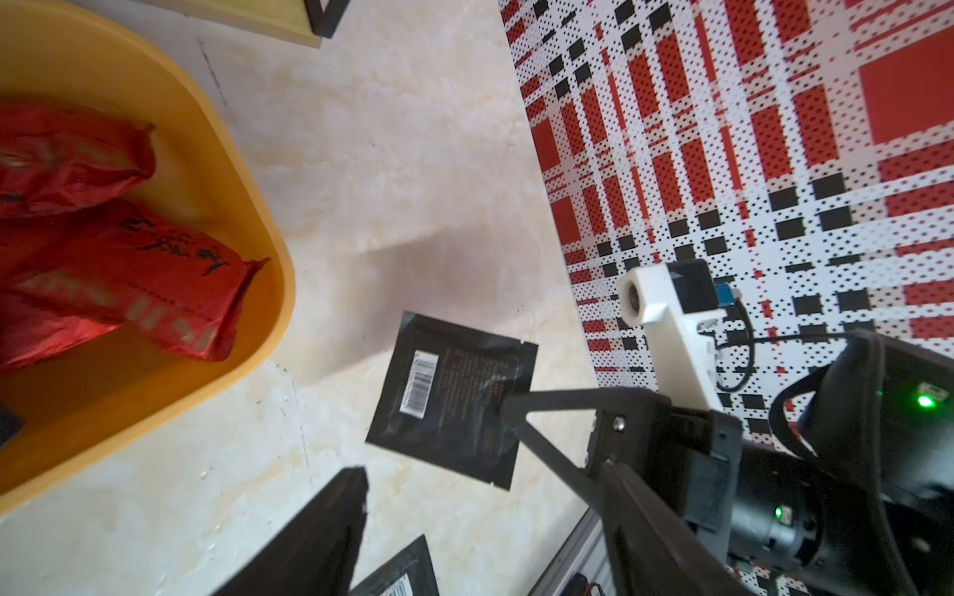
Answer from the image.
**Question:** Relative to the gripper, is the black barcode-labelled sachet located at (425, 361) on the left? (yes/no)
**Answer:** yes

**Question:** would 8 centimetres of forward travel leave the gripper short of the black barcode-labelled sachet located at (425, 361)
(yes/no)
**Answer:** yes

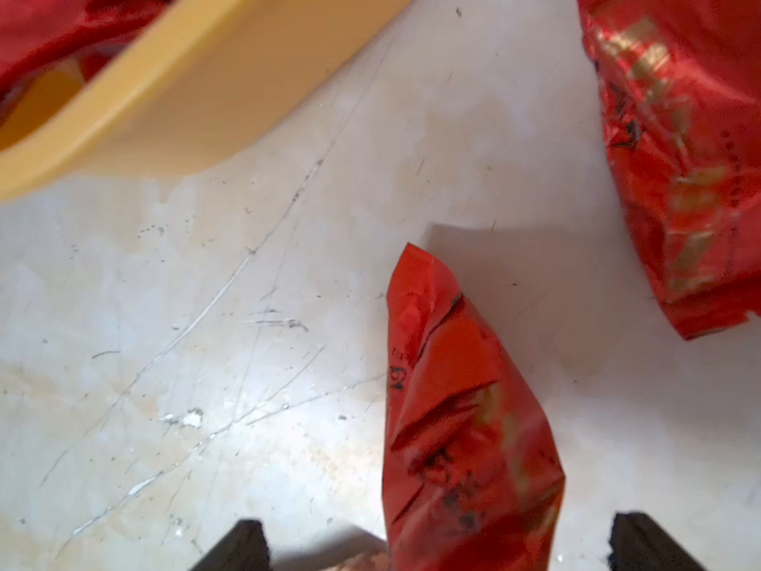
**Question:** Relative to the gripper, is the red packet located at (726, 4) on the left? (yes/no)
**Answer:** no

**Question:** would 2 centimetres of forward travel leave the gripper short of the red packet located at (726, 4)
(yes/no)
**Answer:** yes

